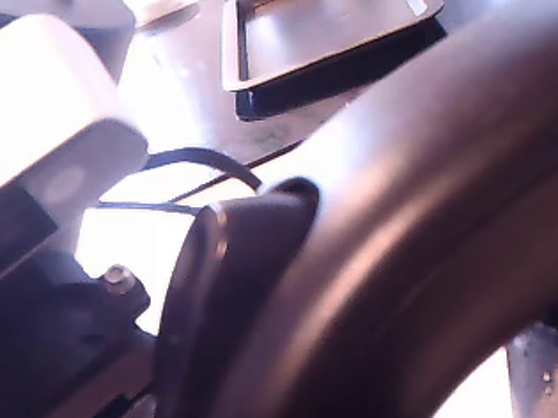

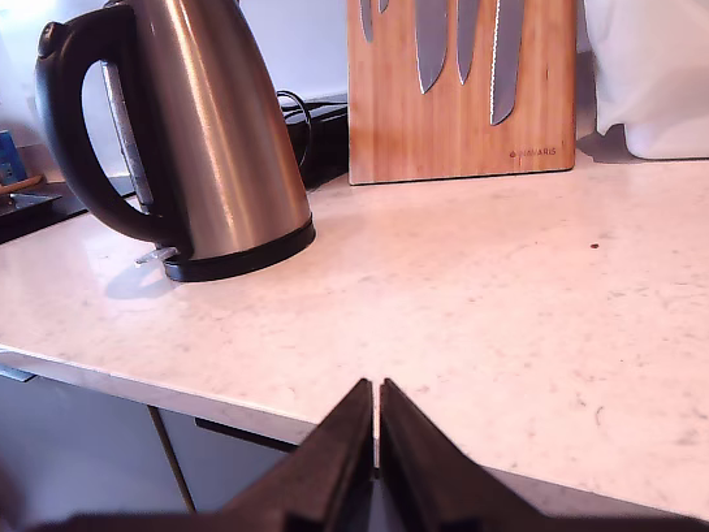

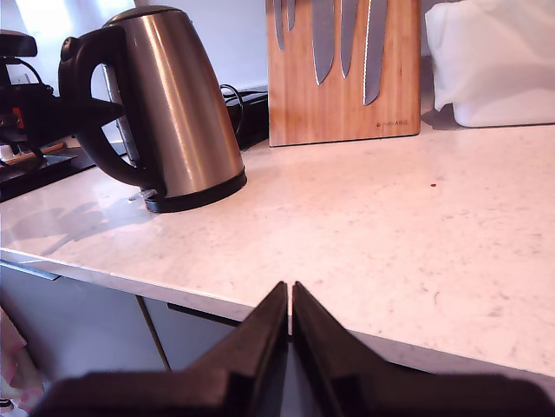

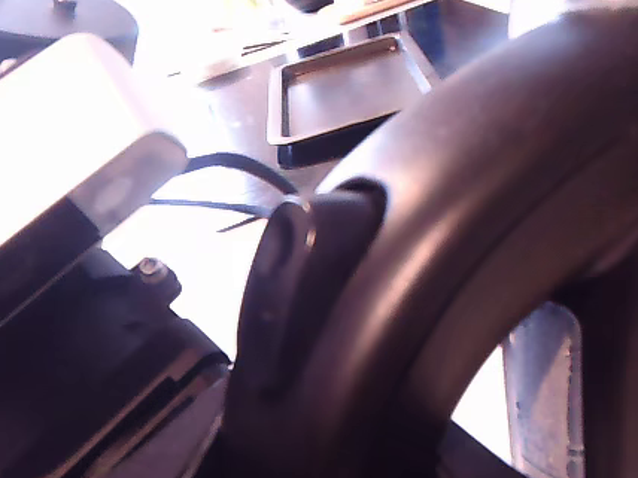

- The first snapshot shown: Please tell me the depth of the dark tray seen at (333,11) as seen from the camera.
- 0.900 m.
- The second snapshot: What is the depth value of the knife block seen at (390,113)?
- 0.738 m.
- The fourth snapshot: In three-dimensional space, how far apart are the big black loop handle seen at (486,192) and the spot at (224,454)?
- 0.052 m.
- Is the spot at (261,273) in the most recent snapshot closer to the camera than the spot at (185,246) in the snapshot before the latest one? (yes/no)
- Yes.
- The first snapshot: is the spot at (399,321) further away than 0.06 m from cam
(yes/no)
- Yes.
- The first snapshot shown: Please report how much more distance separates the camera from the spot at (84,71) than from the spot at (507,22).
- 0.039 m.
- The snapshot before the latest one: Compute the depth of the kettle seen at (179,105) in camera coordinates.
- 0.484 m.
